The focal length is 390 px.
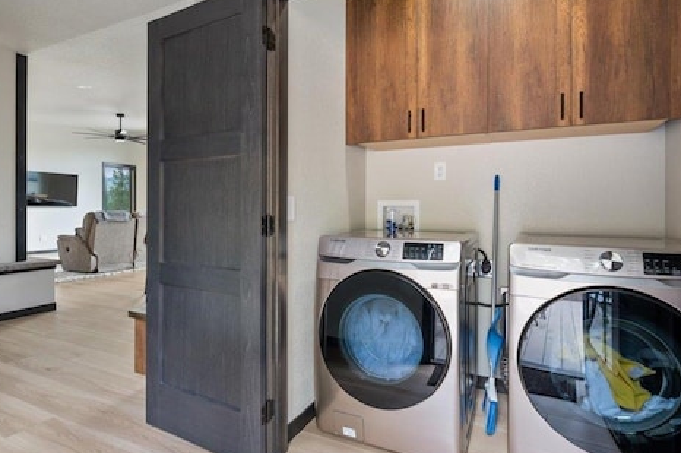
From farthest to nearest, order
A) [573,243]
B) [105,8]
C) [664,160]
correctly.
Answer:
1. [105,8]
2. [664,160]
3. [573,243]

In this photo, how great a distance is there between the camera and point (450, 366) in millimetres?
1679

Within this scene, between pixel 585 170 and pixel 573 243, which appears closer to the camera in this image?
pixel 573 243

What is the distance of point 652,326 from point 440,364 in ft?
2.60

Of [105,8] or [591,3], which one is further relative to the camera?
[105,8]

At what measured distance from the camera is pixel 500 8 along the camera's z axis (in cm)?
189

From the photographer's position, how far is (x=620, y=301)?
4.57 feet

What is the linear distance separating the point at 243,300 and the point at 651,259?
1.58 m

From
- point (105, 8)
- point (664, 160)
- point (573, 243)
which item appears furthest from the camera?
point (105, 8)

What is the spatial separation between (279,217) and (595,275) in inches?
50.7

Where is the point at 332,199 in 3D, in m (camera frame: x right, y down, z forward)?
(-0.04, -0.16, 2.23)

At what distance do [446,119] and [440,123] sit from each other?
4 centimetres

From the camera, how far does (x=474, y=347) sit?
2131 millimetres

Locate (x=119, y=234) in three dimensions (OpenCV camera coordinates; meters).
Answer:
(-3.78, 0.12, 6.77)

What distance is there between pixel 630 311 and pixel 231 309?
5.21 feet

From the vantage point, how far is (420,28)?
6.89 feet

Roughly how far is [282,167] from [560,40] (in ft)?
4.76

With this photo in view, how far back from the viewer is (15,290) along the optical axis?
4.11m

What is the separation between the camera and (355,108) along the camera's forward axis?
7.60ft

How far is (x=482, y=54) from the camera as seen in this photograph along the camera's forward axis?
1.95 m

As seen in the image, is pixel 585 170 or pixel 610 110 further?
pixel 585 170

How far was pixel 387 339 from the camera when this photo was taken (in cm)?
185

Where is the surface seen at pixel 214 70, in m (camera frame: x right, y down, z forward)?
(-0.58, -0.72, 1.77)
